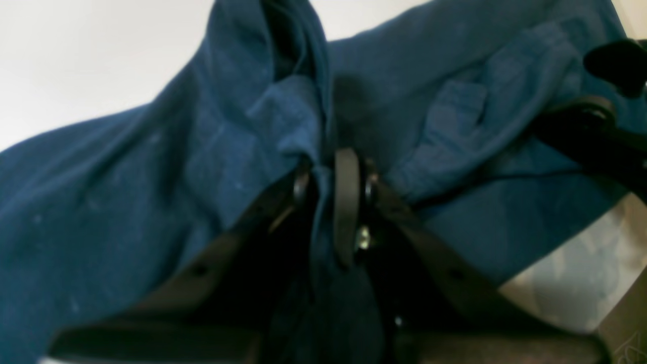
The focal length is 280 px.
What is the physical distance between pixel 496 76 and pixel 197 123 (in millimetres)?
159

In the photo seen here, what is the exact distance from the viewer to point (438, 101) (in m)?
0.15

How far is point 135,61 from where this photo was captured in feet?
0.46

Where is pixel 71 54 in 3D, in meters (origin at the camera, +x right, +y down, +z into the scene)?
(-0.130, -0.066, 0.136)

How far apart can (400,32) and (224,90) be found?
0.327 feet

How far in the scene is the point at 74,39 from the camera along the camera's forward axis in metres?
0.14

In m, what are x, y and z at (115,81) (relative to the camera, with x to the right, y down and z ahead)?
(-0.107, -0.052, 0.136)

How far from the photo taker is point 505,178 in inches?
5.84

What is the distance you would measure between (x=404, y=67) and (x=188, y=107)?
0.375 ft

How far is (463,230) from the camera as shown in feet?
0.46

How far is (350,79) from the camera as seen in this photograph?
0.15m

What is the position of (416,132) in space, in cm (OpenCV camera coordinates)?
(4.6, -2.8, 14.5)

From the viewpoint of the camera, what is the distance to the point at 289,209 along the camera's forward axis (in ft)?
0.29

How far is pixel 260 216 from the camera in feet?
0.27

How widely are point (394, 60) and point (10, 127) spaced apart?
190 mm

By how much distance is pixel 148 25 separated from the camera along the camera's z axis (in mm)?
146

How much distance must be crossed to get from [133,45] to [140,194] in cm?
8.1

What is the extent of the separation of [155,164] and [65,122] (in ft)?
0.16
